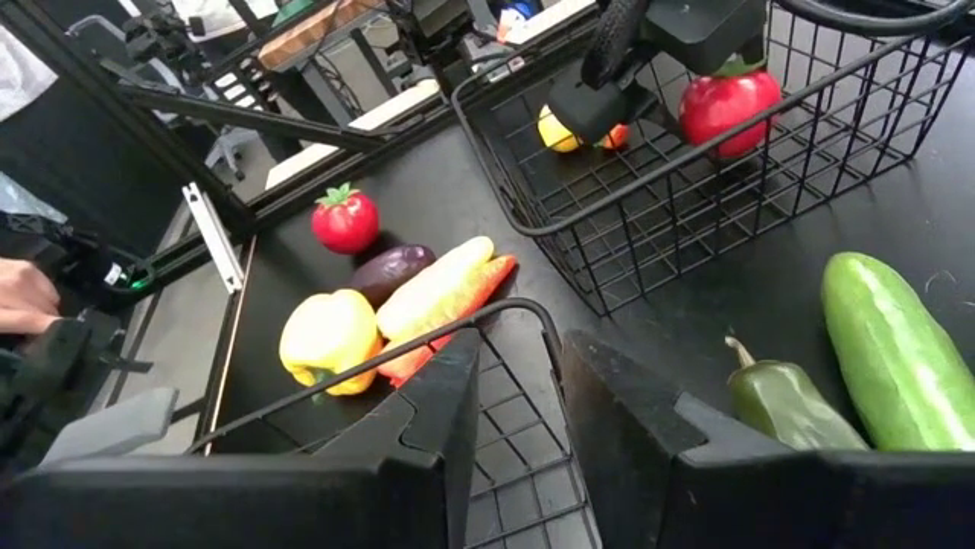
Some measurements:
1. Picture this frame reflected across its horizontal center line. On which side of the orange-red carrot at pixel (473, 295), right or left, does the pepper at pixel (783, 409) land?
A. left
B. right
B. right
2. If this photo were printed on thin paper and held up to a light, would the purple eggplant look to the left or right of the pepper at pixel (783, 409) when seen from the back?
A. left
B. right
B. right
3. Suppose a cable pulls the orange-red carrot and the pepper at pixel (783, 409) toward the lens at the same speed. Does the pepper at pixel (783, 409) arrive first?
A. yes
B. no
A. yes
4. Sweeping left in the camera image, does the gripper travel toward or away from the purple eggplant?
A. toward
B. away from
A. toward
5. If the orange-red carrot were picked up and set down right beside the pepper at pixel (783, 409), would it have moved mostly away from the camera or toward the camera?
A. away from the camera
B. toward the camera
B. toward the camera
